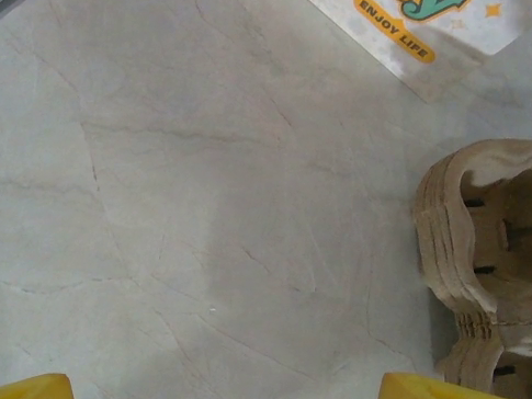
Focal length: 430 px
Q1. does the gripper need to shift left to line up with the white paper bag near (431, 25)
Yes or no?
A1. No.

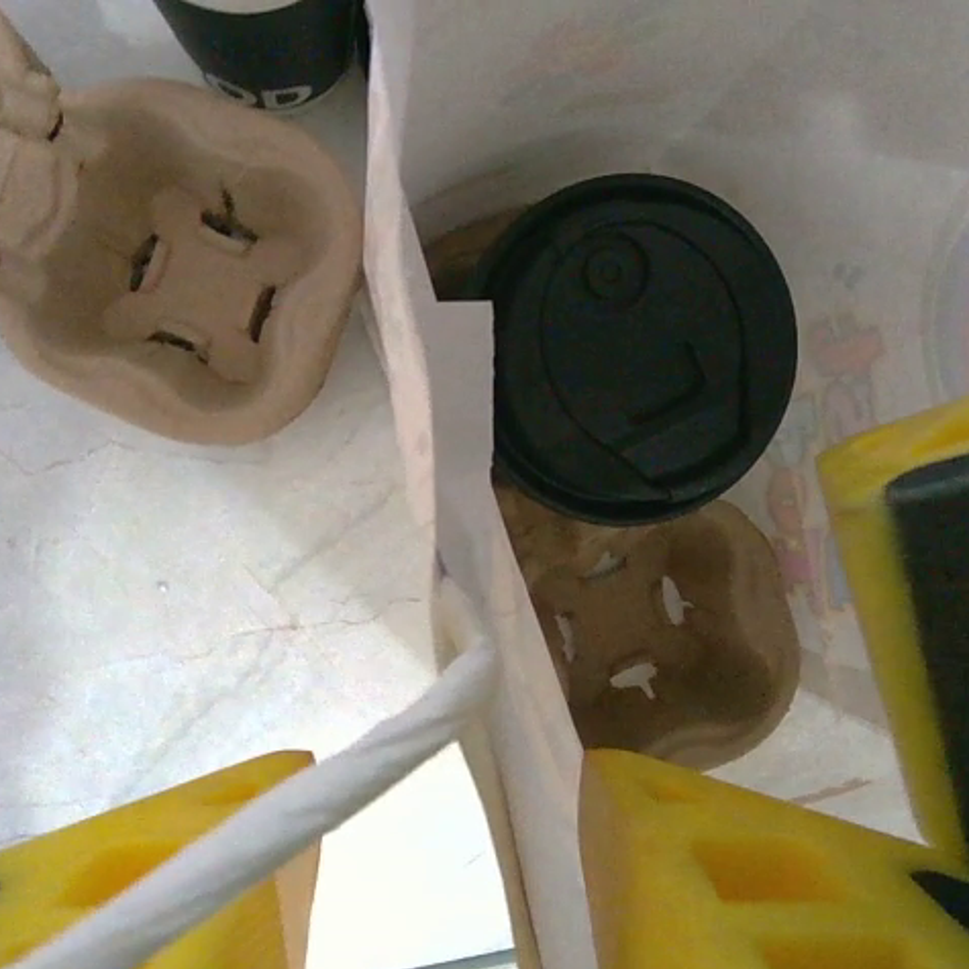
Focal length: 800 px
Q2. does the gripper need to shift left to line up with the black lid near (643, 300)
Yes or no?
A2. No.

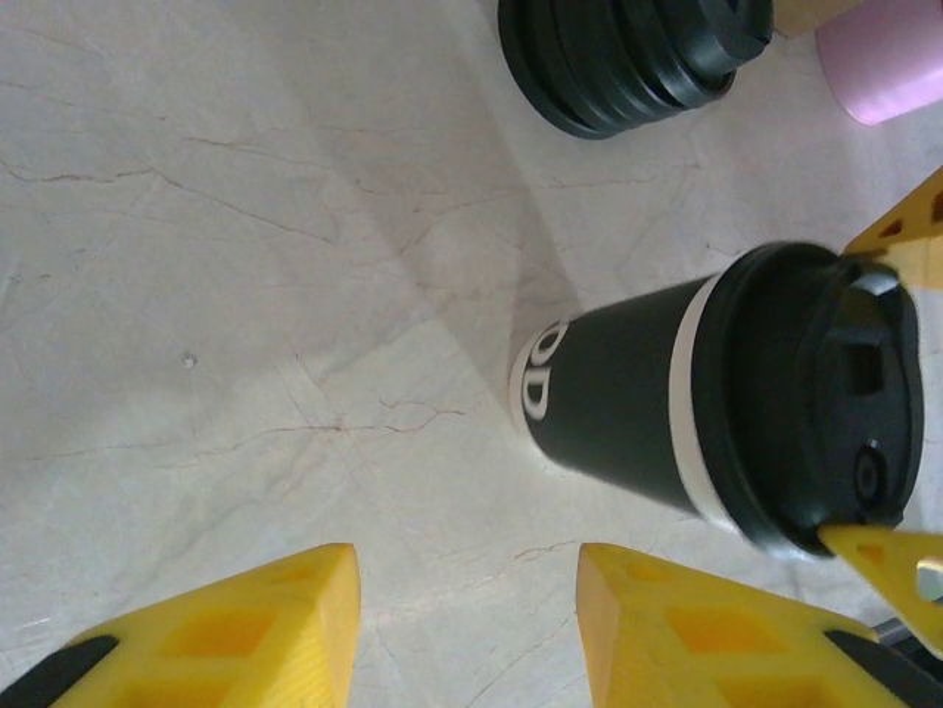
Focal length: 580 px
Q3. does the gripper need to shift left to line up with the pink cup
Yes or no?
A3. No.

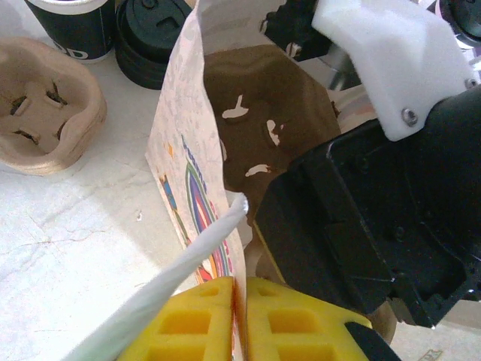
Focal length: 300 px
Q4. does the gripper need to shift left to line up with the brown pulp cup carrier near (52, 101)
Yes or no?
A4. Yes.

